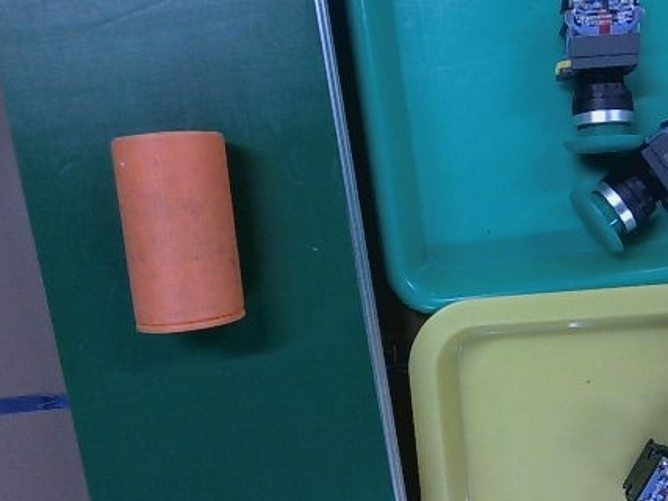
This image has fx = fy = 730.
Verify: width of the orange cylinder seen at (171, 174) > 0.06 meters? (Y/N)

N

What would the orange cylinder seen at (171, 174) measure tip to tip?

My estimate is 8.1 centimeters.

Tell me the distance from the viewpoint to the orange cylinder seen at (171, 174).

It's about 29.4 centimeters away.

